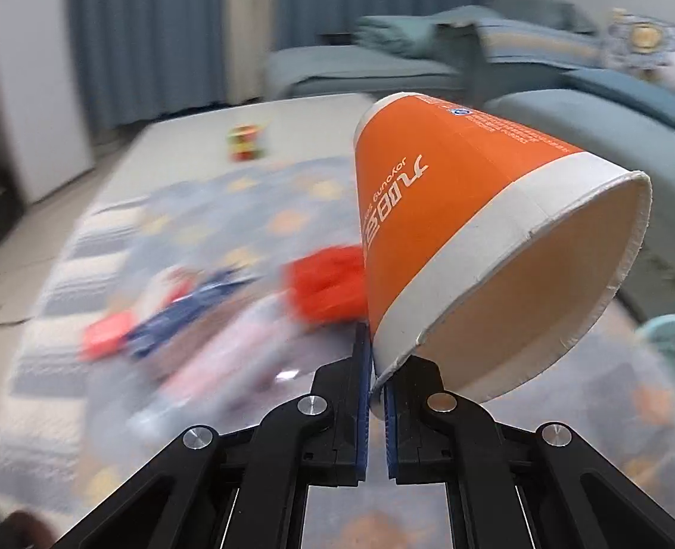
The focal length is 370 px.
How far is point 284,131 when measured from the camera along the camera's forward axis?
0.796 meters

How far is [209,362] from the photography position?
0.877 feet

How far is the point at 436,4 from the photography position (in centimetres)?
185.0

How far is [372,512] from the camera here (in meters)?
0.214

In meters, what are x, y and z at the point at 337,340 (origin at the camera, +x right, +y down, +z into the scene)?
(-0.001, 0.052, 0.291)

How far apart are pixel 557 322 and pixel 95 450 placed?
35.4 cm

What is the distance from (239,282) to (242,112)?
2.624 feet

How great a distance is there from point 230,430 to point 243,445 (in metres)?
0.166

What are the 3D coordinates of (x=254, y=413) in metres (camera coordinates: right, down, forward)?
(-0.057, 0.094, 0.232)

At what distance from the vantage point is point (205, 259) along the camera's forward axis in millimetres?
432

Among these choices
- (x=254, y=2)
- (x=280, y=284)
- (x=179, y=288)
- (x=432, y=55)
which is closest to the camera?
(x=179, y=288)

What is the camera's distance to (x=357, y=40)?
5.276 ft

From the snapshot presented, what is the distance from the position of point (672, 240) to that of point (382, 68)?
3.704ft

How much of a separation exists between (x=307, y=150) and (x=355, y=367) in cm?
66.1

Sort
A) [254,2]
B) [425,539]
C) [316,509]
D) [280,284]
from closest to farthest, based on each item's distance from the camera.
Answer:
[425,539] → [316,509] → [280,284] → [254,2]

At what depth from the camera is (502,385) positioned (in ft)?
0.441

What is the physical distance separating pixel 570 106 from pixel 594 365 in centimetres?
96.5

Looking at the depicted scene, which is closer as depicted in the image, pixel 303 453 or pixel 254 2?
pixel 303 453

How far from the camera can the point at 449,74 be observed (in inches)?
47.11

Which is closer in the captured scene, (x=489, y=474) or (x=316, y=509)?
(x=489, y=474)

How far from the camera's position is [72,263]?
454mm

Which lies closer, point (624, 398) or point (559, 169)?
point (559, 169)

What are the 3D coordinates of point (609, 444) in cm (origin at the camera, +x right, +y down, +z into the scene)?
(21.4, 14.8, 21.5)
